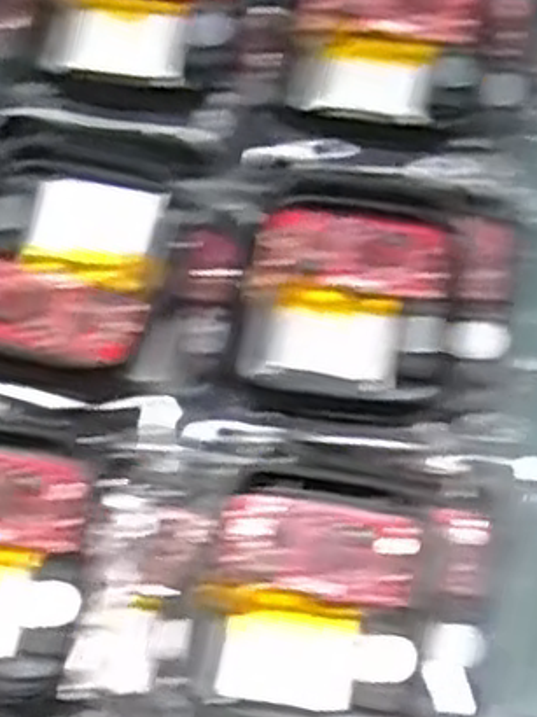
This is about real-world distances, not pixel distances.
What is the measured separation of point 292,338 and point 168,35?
66 millimetres

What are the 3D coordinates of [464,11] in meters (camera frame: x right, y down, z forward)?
(0.037, -0.065, 0.228)

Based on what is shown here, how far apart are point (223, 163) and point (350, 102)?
2.8 cm

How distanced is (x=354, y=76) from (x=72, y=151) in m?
0.054

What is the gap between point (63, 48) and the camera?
22.3 centimetres

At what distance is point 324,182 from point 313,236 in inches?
0.43

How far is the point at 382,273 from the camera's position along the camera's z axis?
0.668 ft

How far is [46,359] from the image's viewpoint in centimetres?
19.2

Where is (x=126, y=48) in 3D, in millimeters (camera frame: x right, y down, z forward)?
(-26, -57, 223)

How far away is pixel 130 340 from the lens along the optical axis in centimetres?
19.3

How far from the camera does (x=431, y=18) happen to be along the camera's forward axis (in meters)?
0.227

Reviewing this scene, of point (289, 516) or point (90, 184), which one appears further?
point (90, 184)

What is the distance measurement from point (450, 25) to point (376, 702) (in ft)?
0.419

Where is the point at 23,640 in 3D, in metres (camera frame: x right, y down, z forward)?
(-0.039, 0.045, 0.179)

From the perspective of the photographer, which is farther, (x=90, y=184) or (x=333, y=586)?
(x=90, y=184)

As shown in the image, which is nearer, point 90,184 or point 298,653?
point 298,653

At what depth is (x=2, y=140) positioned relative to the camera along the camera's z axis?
21.3 cm

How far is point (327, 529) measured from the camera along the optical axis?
18.4 centimetres

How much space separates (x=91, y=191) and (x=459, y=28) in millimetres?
76

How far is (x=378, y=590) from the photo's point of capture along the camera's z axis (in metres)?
0.180

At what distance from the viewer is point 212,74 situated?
0.727ft
